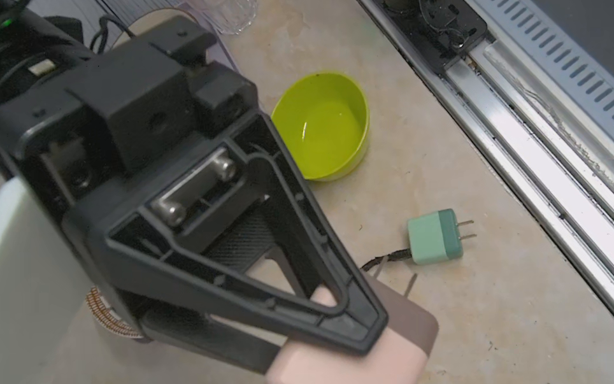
the spot at [7, 33] compared to the spot at [553, 113], nearer - the spot at [7, 33]
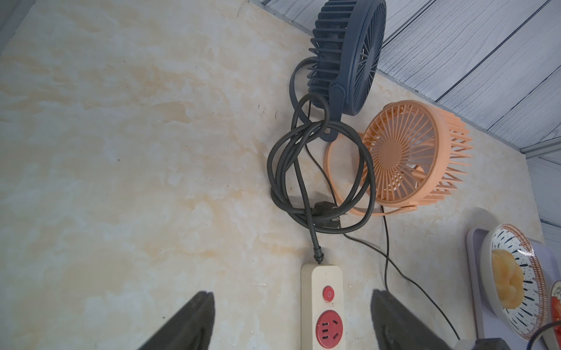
the spot at [389, 33] compared to the spot at [341, 291], nearer - the spot at [341, 291]
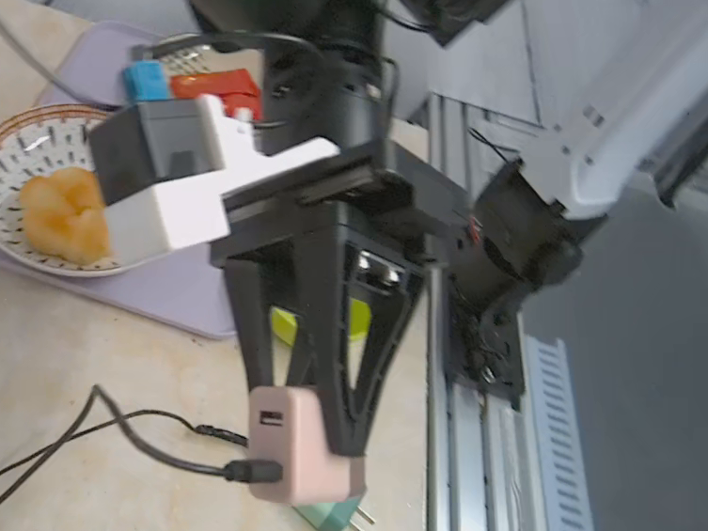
the spot at [700, 3] compared to the spot at [27, 132], nearer - the spot at [700, 3]
